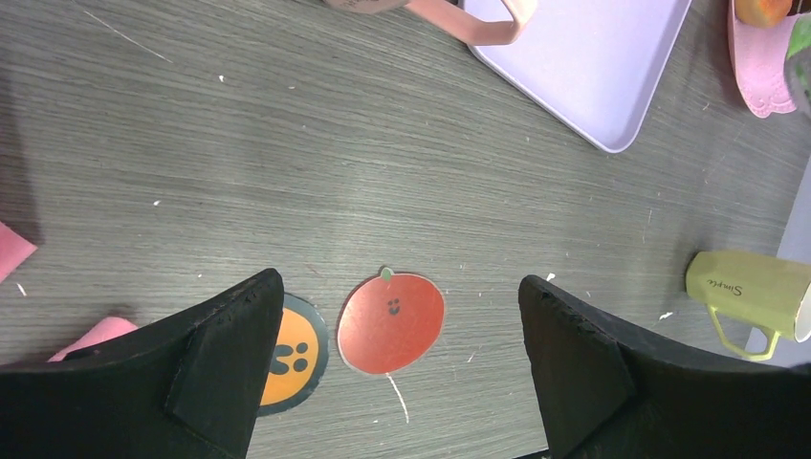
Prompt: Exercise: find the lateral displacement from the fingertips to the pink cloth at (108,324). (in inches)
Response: Left by 5.7 inches.

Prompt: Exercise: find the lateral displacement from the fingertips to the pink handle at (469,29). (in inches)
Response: Right by 1.4 inches.

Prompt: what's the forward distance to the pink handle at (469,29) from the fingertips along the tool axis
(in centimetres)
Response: 13.3 centimetres.

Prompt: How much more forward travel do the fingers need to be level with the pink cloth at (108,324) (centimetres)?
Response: 1.3 centimetres.

